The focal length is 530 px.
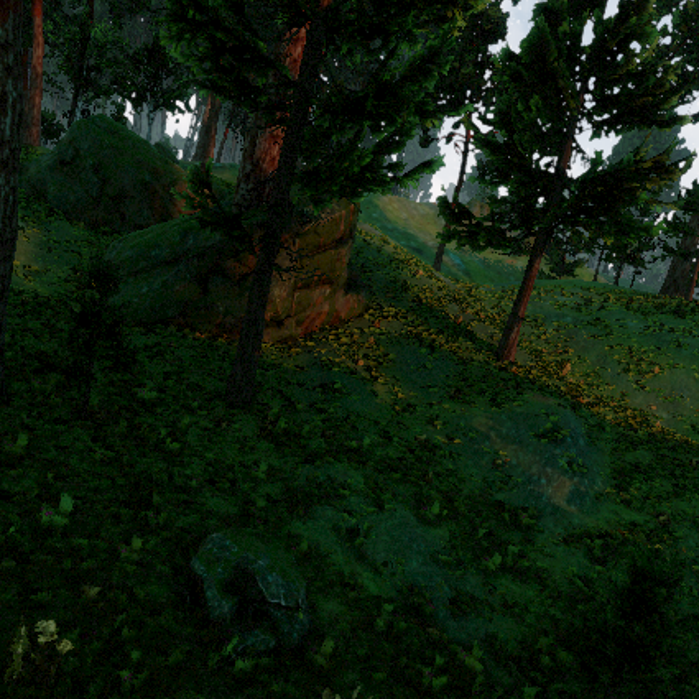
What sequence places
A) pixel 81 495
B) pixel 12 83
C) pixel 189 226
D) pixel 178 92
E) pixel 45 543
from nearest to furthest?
pixel 45 543
pixel 81 495
pixel 12 83
pixel 189 226
pixel 178 92

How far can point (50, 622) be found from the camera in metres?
5.47

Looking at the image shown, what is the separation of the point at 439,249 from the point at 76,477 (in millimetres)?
39296

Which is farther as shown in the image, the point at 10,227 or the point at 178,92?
the point at 178,92

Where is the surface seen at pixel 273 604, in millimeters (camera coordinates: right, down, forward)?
(-1111, 3730, 7335)

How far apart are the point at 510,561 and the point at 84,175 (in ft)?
78.9

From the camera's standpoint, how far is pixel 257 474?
1161 centimetres

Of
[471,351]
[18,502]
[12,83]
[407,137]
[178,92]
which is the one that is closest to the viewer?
[18,502]

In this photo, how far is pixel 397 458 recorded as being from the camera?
14278 millimetres

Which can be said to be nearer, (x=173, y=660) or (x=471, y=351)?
(x=173, y=660)

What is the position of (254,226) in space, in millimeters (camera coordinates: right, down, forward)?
(-3460, -4346, 19155)

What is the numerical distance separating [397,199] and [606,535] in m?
65.7

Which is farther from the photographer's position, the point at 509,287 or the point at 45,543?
the point at 509,287

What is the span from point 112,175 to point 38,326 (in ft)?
40.6

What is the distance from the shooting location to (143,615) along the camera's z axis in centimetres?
677

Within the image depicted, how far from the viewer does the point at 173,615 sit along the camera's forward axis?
7003 millimetres

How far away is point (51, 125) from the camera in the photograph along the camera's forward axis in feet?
183

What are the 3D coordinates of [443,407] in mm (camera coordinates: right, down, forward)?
(3051, 1951, 17399)

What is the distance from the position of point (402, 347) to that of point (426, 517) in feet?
34.0

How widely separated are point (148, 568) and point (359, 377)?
10877 millimetres

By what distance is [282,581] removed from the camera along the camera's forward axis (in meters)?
7.60

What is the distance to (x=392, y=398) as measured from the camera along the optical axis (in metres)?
17.7

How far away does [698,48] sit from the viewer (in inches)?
1661
